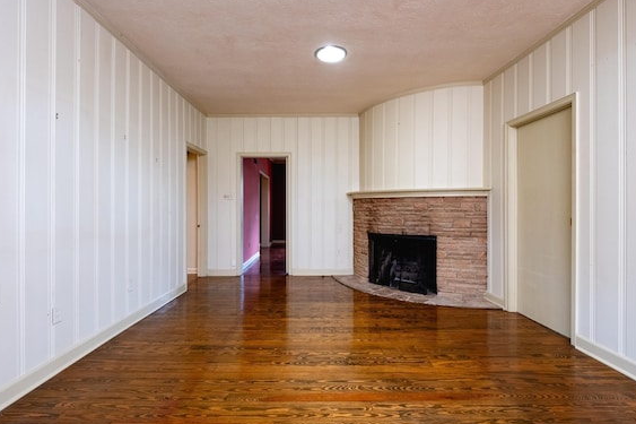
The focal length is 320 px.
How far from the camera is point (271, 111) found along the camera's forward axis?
5.07 m

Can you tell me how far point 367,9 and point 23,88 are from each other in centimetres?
235

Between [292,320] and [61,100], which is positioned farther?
[292,320]

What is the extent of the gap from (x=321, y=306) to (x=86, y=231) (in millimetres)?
2398

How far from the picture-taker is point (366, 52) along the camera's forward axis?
3.13 m

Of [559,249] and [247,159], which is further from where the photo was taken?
[247,159]

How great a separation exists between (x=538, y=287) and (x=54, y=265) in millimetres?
4091

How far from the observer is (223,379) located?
210 centimetres

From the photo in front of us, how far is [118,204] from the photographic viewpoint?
2.81m

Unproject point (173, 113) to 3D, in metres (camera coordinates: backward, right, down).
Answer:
(-3.97, -1.82, -1.23)

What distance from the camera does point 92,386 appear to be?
200cm

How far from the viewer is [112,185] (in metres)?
2.73

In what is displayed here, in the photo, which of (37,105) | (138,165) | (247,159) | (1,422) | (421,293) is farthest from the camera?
(247,159)

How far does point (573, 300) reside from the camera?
2.66 metres

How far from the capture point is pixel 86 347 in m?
2.40

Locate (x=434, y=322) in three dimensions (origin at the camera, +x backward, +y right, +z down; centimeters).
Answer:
(-321, 114, 109)

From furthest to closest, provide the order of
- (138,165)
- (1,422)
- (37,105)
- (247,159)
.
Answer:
(247,159) → (138,165) → (37,105) → (1,422)

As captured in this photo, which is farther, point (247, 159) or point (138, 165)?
point (247, 159)

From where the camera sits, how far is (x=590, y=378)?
7.14ft

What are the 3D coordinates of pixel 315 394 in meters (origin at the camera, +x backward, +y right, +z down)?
(-1.95, -0.02, 1.09)

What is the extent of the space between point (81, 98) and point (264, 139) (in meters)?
3.12

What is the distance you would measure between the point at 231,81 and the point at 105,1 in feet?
5.26

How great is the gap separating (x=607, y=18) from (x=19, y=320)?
4.33 metres
